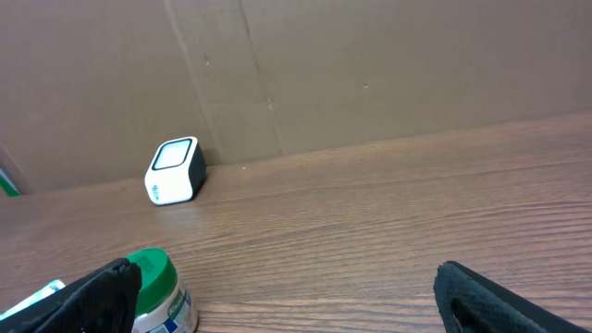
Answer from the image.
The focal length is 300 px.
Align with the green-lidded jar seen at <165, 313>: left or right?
left
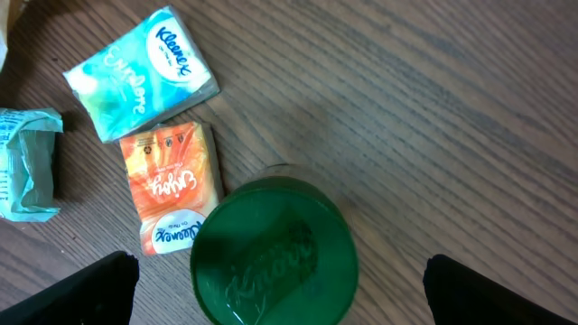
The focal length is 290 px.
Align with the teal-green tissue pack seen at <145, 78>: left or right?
left
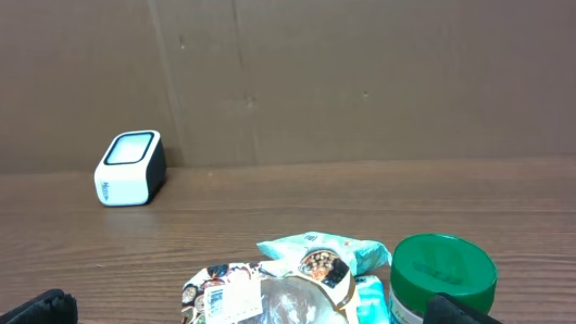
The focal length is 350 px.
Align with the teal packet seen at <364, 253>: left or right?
right
